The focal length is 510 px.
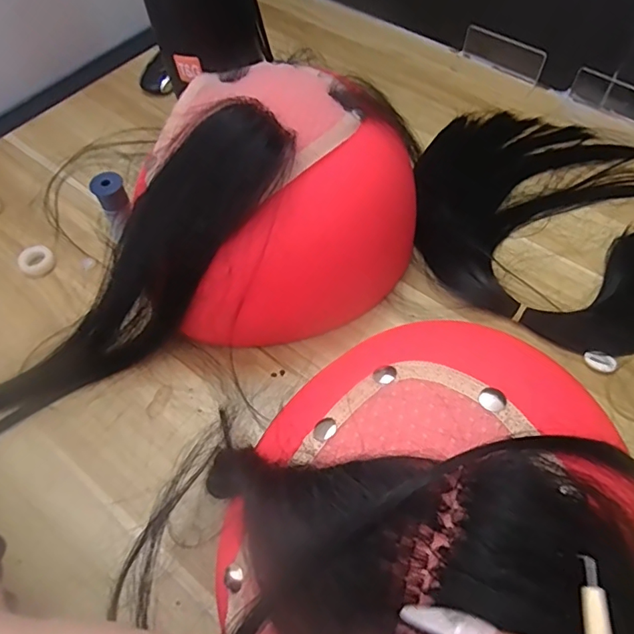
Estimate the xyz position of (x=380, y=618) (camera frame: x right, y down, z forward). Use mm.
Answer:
(20, 94, 161)

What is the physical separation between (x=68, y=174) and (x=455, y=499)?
0.406 meters

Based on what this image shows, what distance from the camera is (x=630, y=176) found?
413mm

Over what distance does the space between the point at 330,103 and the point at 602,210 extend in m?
0.248

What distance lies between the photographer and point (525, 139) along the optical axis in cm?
44.2

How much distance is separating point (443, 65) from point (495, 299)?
27.5cm

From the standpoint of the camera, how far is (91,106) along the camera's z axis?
0.489 metres

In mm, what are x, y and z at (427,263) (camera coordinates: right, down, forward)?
(81, -39, 369)

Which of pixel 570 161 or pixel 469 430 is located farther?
pixel 570 161

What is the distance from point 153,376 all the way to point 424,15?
0.641 metres

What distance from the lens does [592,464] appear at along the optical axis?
0.179 m

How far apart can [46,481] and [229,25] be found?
304 millimetres

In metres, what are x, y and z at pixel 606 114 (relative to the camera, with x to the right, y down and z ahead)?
(0.261, -0.182, 0.447)

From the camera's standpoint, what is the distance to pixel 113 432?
1.023 ft

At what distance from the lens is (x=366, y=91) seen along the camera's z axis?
29.5cm

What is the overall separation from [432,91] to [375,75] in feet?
0.182

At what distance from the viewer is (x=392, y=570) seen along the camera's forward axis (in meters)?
0.164

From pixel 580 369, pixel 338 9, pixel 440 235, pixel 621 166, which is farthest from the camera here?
pixel 338 9

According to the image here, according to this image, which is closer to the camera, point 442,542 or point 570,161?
point 442,542

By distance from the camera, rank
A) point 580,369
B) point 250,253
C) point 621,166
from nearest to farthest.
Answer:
point 250,253 → point 580,369 → point 621,166

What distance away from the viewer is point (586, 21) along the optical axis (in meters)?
0.685

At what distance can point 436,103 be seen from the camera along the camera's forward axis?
46.0 cm

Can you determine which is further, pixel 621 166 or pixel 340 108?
pixel 621 166
